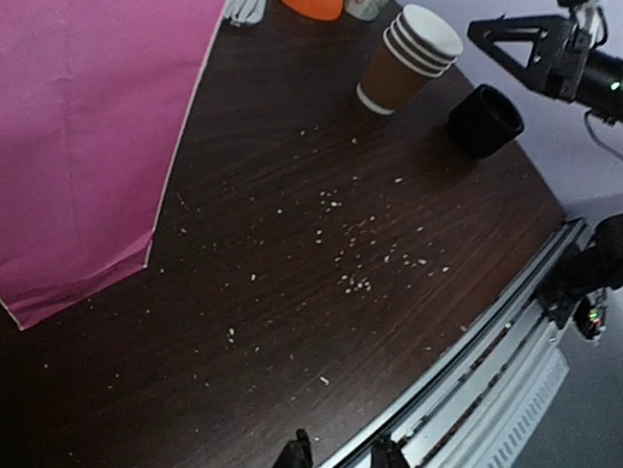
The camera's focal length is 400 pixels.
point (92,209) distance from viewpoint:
17.6 centimeters
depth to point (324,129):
45.0 centimeters
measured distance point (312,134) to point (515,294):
31.9 centimeters
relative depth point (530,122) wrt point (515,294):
22.0 centimeters
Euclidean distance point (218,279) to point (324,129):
22.4 centimeters
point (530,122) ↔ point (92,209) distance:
76.2 centimeters
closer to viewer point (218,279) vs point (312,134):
Point (218,279)
